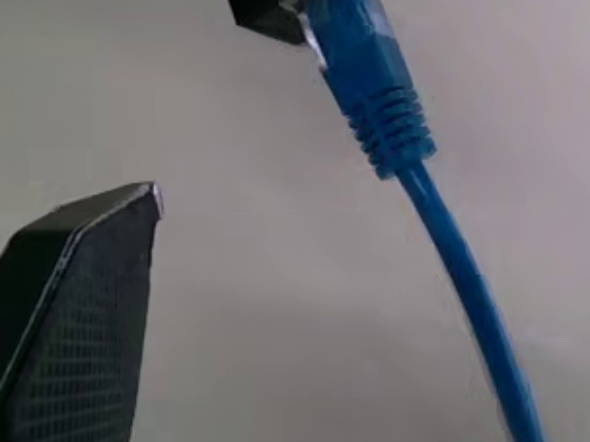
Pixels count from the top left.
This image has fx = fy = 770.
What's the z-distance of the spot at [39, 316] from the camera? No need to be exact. around 3 inches
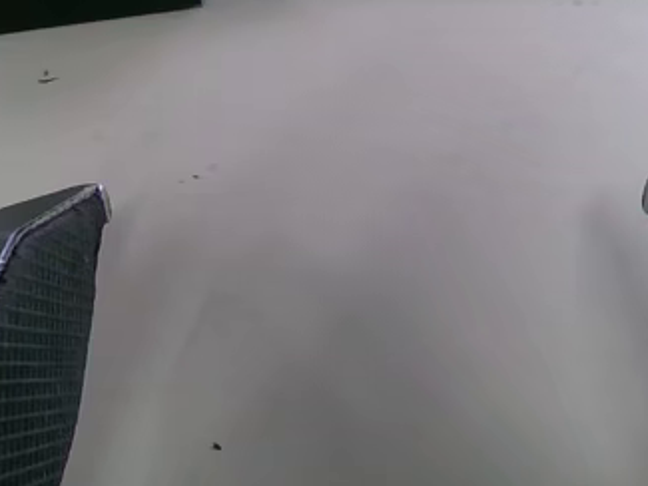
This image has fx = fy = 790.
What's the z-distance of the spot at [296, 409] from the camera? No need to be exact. around 4 inches
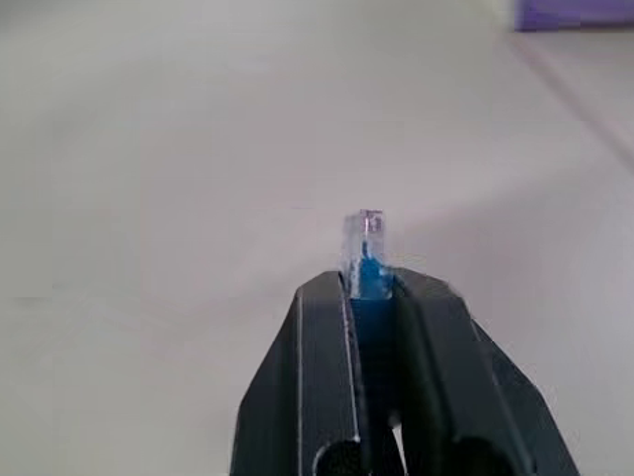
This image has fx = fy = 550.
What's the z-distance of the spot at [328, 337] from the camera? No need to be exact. around 3 inches
